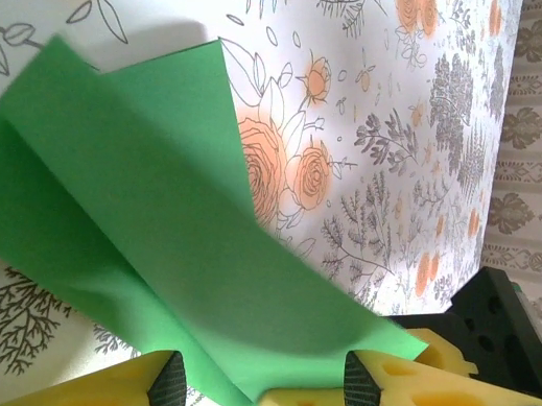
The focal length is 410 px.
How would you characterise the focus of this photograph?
The image is somewhat soft, although the main shapes and printed patterns remain discernible.
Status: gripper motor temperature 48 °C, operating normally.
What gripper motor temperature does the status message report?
48 °C
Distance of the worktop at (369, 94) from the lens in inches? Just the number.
8.3
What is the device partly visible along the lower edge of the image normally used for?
It is normally used for grasping and holding objects.
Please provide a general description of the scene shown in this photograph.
A folded green piece of sheet-like material lies across a pale surface printed with orange flowers and grey foliage. Yellow and black gripper parts are visible along the lower edge, and a beige patterned material appears at the right.
